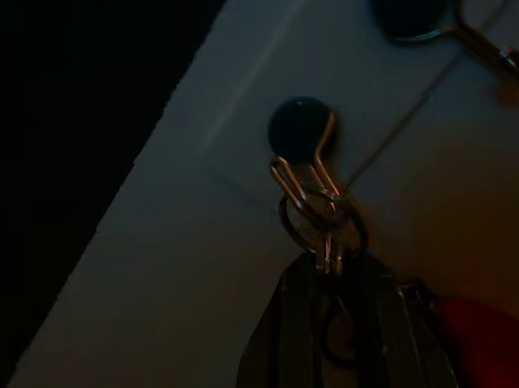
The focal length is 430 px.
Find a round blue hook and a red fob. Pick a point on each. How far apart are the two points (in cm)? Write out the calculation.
Round blue hook: at (302, 131), depth ≈ 11.0 cm
Red fob: at (506, 371), depth ≈ 8.7 cm
Difference across the image ≈ 6.8 cm
Depth difference = 11.0 − 8.7 = 2.3 cm
Distance = √(difference across the image² + depth difference²) = √(6.8² + 2.3²) = 7.2 cm
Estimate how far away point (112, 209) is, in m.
0.130
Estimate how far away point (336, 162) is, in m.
0.111
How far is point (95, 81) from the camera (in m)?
0.123
